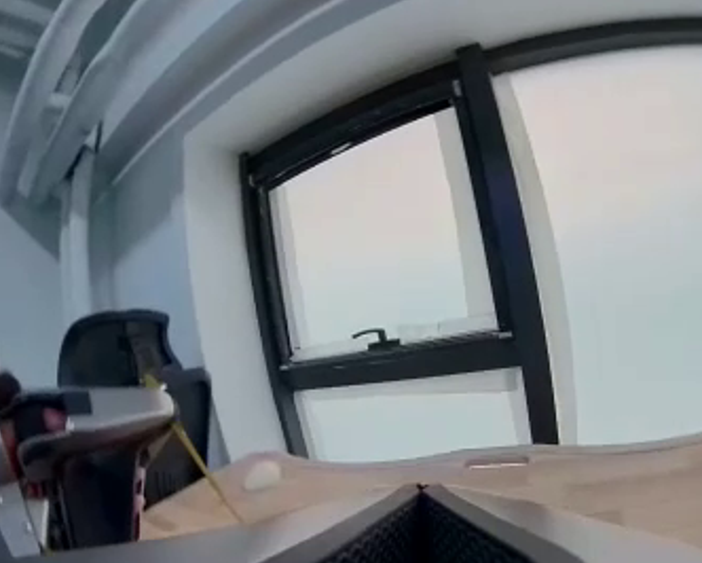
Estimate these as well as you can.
**How far is the spot at <366, 136> to the spot at <620, 282>?
A) 0.485 meters
B) 1.516 meters
C) 0.858 meters**
C) 0.858 meters

**What depth would a depth sensor at the camera report for the spot at <371, 350>?
A) 1.479 meters
B) 0.984 meters**
B) 0.984 meters

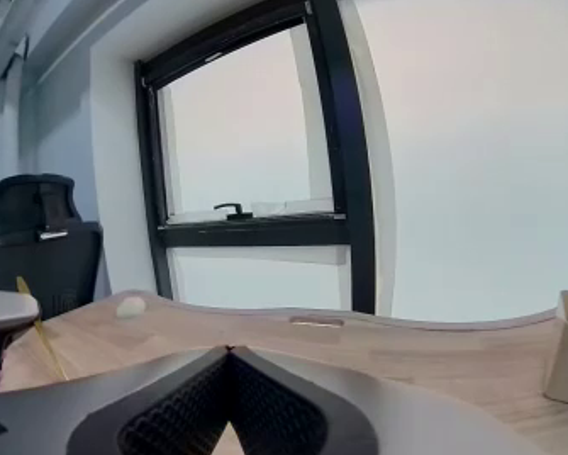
**How far is the spot at <243, 221> to the spot at <346, 206>?
A) 0.382 meters
B) 0.679 meters**
A) 0.382 meters

**What depth would a depth sensor at the camera report for the spot at <346, 206>?
A) 0.765 meters
B) 1.080 meters**
A) 0.765 meters

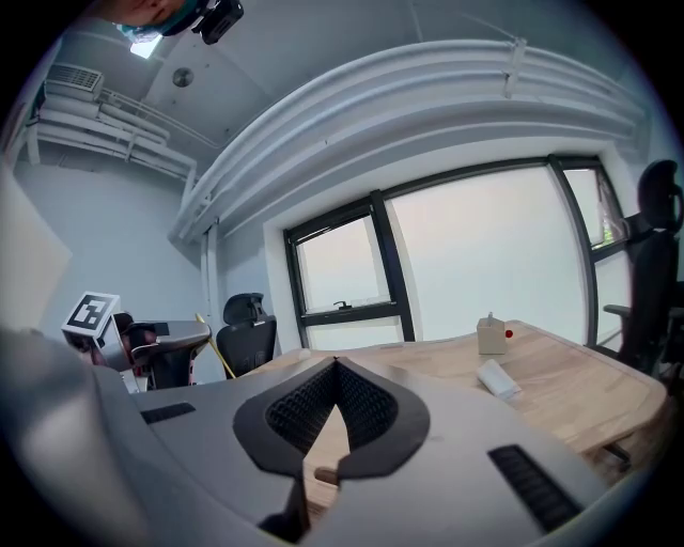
**How far is the spot at <267, 207> to the spot at <200, 234>?
A) 0.834 meters
B) 0.456 meters**
A) 0.834 meters

**What depth would a depth sensor at the camera report for the spot at <206, 319>?
A) 1.248 meters
B) 0.642 meters
C) 0.330 meters
D) 0.170 meters**
A) 1.248 meters

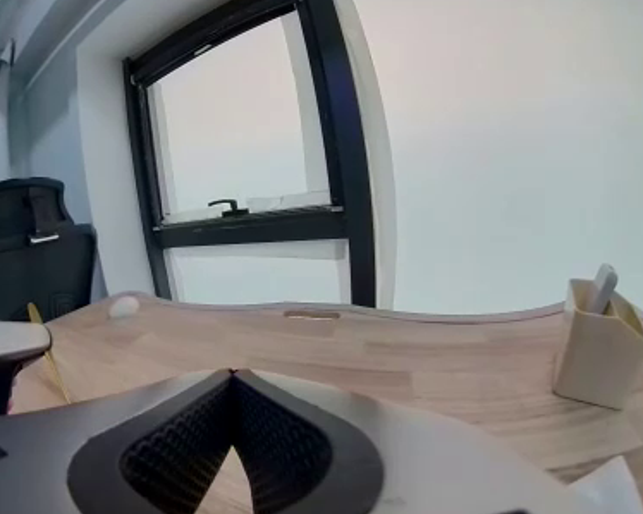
**How far is the spot at <81, 287> to the spot at <134, 260>?
A) 0.257 meters
B) 0.122 meters**
A) 0.257 meters

**What depth would a depth sensor at the camera report for the spot at <189, 392>?
A) 0.083 meters
B) 0.161 meters
C) 0.043 meters
D) 0.022 meters**
A) 0.083 meters

